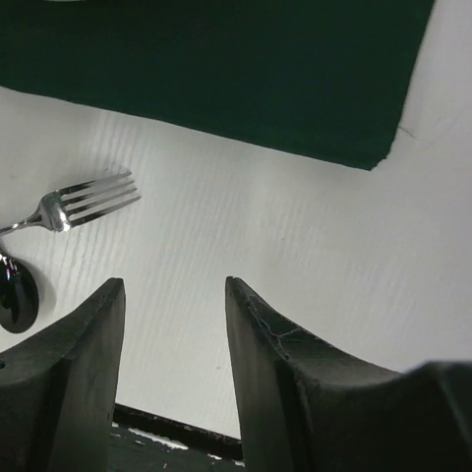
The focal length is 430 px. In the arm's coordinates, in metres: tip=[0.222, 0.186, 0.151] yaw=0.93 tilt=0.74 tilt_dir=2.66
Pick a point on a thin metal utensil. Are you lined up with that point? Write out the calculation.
Thin metal utensil: at (16, 299)
Where the gripper would land if lowered straight down: (205, 228)
Error right in the image ~ -0.132 m
Error up in the image ~ -0.051 m
Image right, in the arm's axes = (cos(yaw), sin(yaw)) = (cos(0.93), sin(0.93)) = (0.598, 0.802)
Image up, in the arm's axes = (-sin(yaw), cos(yaw)) = (-0.802, 0.598)
Move = error right * image right + error up * image up = -0.132 * (0.598, 0.802) + (-0.051) * (-0.802, 0.598) = (-0.038, -0.136) m
New position = tip + move = (0.222, 0.186) + (-0.038, -0.136) = (0.184, 0.050) m
Distance to move = sqrt((-0.038)**2 + (-0.136)**2) = 0.141 m
Lined up (within 0.02 m)? 0.141 >= 0.02, so no
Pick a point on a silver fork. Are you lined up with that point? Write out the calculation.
Silver fork: at (71, 206)
Where the gripper would land if lowered straight down: (205, 228)
Error right in the image ~ -0.087 m
Error up in the image ~ 0.016 m
Image right, in the arm's axes = (cos(yaw), sin(yaw)) = (cos(0.93), sin(0.93)) = (0.598, 0.802)
Image up, in the arm's axes = (-sin(yaw), cos(yaw)) = (-0.802, 0.598)
Move = error right * image right + error up * image up = -0.087 * (0.598, 0.802) + 0.016 * (-0.802, 0.598) = (-0.065, -0.060) m
New position = tip + move = (0.222, 0.186) + (-0.065, -0.060) = (0.157, 0.126) m
Distance to move = sqrt((-0.065)**2 + (-0.060)**2) = 0.088 m
Lined up (within 0.02 m)? 0.088 >= 0.02, so no
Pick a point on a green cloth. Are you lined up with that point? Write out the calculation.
Green cloth: at (279, 74)
Where the gripper would land if lowered straight down: (205, 228)
Error right in the image ~ 0.045 m
Error up in the image ~ 0.097 m
Image right, in the arm's axes = (cos(yaw), sin(yaw)) = (cos(0.93), sin(0.93)) = (0.598, 0.802)
Image up, in the arm's axes = (-sin(yaw), cos(yaw)) = (-0.802, 0.598)
Move = error right * image right + error up * image up = 0.045 * (0.598, 0.802) + 0.097 * (-0.802, 0.598) = (-0.051, 0.094) m
New position = tip + move = (0.222, 0.186) + (-0.051, 0.094) = (0.171, 0.280) m
Distance to move = sqrt((-0.051)**2 + 0.094**2) = 0.107 m
Lined up (within 0.02 m)? 0.107 >= 0.02, so no
